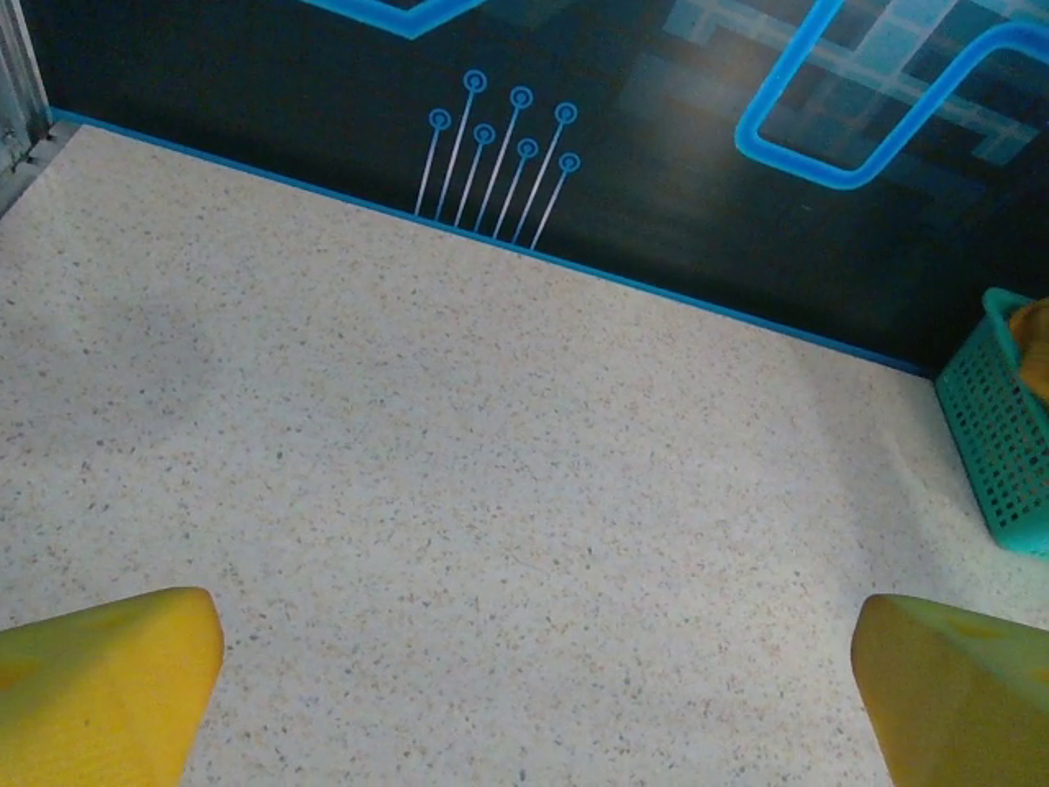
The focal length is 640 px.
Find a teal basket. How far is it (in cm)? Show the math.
Position in the image: (995, 418)
Edges: (979, 324), (1018, 550)
Size in pixels = √((1018 - 979)² + (550 - 324)²) = 229 px
Real size ≈ 20.9 cm
Depth = focal length · real size / size in pixels = 640 · 20.9 / 229 = 58.4 cm
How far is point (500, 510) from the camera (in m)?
0.426
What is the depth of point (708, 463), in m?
0.509
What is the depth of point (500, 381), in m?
0.487
